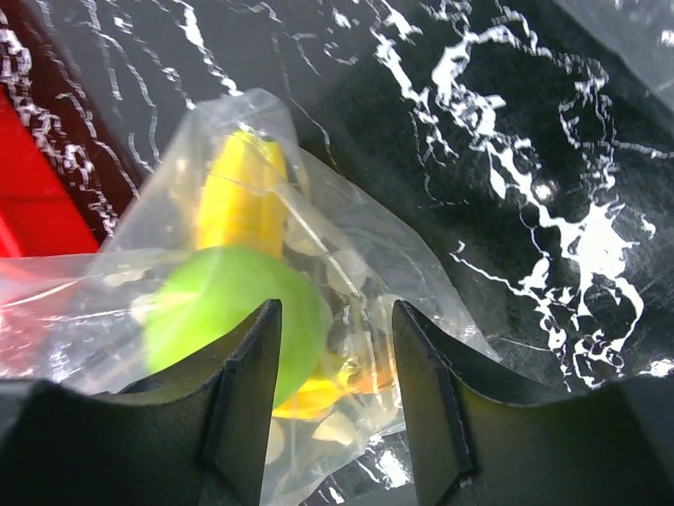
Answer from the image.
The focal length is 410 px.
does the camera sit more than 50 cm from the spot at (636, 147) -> no
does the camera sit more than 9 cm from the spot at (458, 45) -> yes
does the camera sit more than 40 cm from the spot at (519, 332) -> no
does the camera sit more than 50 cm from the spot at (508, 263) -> no
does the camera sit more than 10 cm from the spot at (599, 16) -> yes
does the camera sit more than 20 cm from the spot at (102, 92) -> yes
